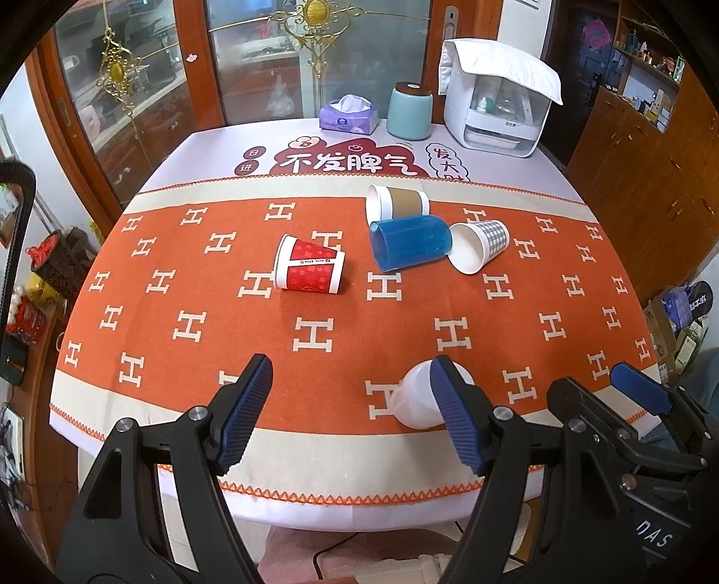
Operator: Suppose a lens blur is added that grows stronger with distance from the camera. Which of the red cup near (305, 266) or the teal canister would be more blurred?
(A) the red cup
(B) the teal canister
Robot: B
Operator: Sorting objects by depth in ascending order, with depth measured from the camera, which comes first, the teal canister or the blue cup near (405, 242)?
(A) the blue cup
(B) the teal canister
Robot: A
